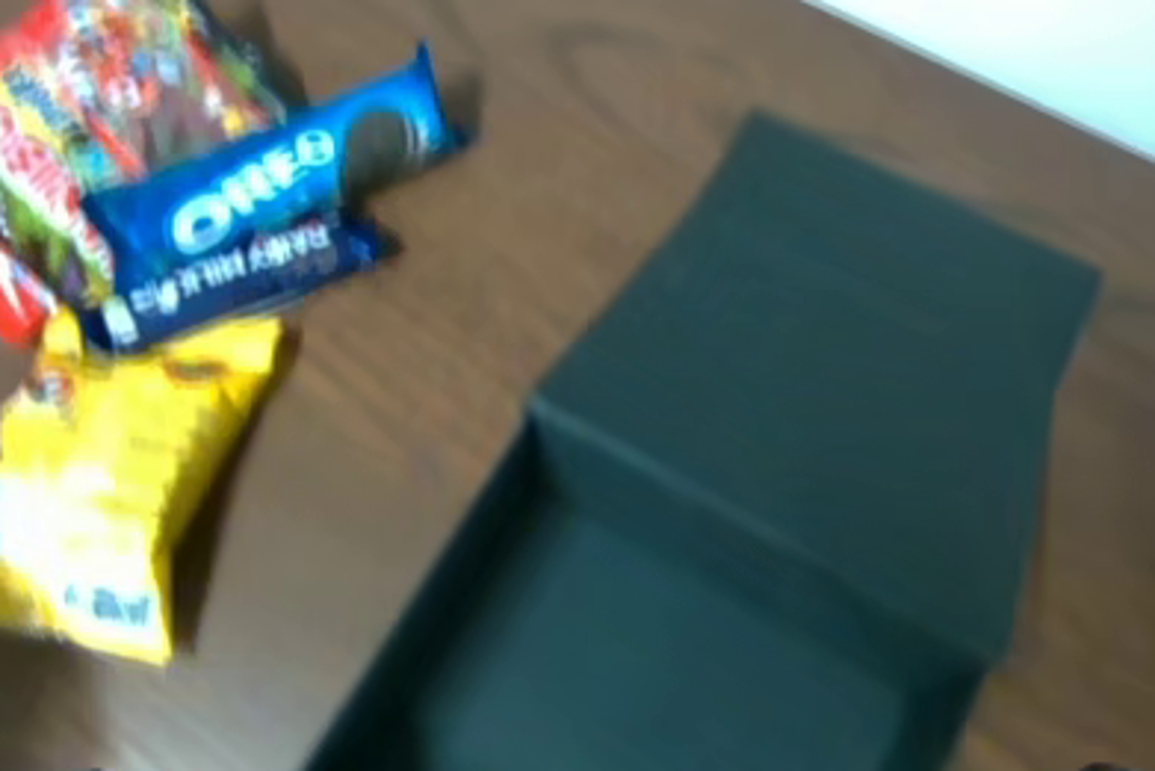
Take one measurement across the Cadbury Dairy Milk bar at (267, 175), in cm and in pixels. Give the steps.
Actual span ≈ 16.7 cm
Edges: (109, 246), (438, 100)
Span in the image = √((438 − 109)² + (246 − 100)²) = 360 px
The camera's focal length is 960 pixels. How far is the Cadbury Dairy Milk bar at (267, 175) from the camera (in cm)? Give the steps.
Depth = focal length × actual span / span in the image = 960 × 16.7 / 360 = 44.5 cm
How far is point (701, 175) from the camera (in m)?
0.501
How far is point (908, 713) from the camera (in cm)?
41.2
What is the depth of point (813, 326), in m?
0.450
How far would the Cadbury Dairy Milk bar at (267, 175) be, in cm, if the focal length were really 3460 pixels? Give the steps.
Depth = focal length × actual span / span in the image = 3460 × 16.7 / 360 = 160.5 cm
